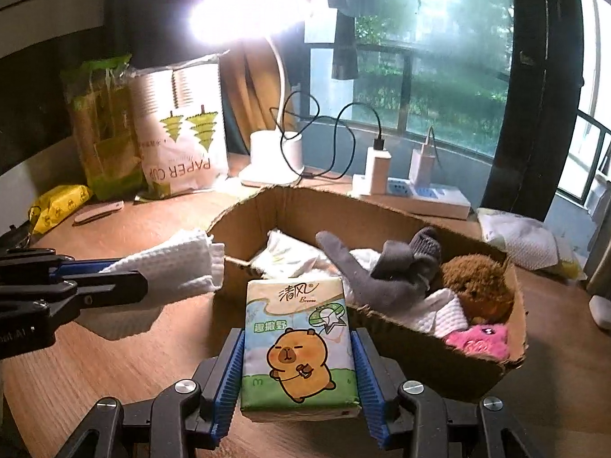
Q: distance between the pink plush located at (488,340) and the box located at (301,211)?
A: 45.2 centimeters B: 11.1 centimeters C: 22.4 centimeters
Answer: C
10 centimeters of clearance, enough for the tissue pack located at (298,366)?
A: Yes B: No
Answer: A
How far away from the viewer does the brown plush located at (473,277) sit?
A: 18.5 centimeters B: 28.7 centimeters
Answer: A
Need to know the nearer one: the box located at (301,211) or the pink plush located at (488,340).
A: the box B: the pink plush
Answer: B
